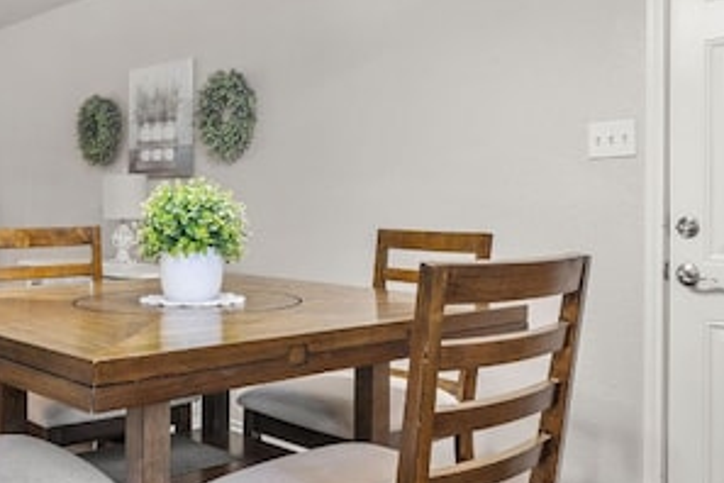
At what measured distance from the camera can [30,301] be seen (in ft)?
6.57

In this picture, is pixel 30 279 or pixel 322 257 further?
pixel 322 257

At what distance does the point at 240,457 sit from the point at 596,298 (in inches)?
48.6

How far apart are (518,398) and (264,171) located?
8.78 feet

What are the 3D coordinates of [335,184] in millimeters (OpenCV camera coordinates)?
(-116, -242, 3647)

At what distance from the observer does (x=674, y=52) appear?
8.57 ft

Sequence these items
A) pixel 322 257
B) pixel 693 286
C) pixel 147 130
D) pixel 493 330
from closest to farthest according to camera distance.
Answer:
pixel 493 330 → pixel 693 286 → pixel 322 257 → pixel 147 130

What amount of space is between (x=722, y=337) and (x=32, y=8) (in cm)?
477

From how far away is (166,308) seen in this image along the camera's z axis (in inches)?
76.0

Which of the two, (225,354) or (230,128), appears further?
(230,128)

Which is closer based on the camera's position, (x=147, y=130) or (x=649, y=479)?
(x=649, y=479)

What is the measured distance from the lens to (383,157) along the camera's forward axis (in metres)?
3.42

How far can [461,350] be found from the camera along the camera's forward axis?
1.34 metres

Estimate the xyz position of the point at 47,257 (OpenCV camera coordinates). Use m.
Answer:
(-2.04, 0.10, 5.53)

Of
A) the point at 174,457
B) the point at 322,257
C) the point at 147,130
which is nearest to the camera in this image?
the point at 174,457

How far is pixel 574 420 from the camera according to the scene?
288cm

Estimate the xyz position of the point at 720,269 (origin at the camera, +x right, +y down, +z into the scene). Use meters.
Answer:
(1.00, 0.07, 2.55)

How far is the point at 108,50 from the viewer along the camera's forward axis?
16.5 ft

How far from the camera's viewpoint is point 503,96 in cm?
300

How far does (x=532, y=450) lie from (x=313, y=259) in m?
2.29

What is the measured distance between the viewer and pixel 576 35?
281 centimetres

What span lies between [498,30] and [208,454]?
1.71 metres

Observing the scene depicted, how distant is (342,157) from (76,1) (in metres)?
2.68
